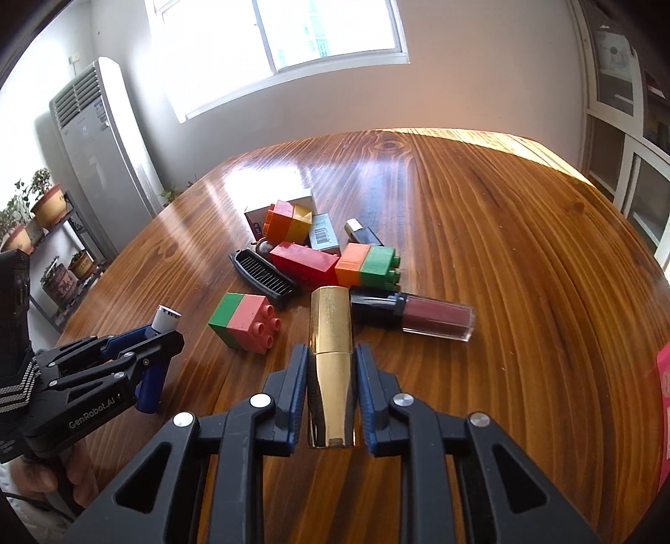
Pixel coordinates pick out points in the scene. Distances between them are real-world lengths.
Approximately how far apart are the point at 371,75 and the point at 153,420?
132.3cm

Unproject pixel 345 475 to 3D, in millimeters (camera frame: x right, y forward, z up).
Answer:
(9, 114, -104)

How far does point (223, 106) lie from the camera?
109.1cm

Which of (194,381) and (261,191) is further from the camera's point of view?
(261,191)

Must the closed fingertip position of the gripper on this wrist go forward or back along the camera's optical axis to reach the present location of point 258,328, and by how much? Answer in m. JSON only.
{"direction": "forward", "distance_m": 0.037}

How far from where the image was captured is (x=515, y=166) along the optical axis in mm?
339

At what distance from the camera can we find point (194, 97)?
3.703 feet

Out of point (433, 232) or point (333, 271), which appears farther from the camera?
point (433, 232)

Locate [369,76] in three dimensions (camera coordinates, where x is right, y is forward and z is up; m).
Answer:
(0.181, 0.872, 0.951)

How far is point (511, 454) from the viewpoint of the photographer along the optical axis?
4.6 cm

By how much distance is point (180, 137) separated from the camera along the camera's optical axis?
1251 mm

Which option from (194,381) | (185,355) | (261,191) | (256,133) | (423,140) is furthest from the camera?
(256,133)

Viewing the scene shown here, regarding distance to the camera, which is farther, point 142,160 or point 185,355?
point 142,160

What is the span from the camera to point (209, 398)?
0.535ft

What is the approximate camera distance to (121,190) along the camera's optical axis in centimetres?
111.4

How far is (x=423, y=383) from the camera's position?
5.65 inches

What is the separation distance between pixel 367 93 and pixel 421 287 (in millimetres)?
1160

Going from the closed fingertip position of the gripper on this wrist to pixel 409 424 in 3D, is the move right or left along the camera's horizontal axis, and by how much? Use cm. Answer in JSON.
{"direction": "right", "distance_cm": 2.2}

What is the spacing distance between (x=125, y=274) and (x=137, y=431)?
313 millimetres

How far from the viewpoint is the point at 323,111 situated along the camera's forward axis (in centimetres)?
104.4

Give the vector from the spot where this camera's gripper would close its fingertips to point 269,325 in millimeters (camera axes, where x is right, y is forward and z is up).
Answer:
(-46, 57, 8)

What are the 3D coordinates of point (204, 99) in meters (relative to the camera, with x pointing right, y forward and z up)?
(-0.768, 1.137, 1.153)

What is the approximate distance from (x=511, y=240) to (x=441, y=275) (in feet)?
0.325

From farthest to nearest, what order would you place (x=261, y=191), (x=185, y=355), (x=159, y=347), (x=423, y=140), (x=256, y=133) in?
1. (x=256, y=133)
2. (x=423, y=140)
3. (x=261, y=191)
4. (x=185, y=355)
5. (x=159, y=347)

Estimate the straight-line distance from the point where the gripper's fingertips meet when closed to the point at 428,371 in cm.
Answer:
6.6

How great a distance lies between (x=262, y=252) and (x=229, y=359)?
112 mm

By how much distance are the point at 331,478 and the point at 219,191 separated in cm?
54.9
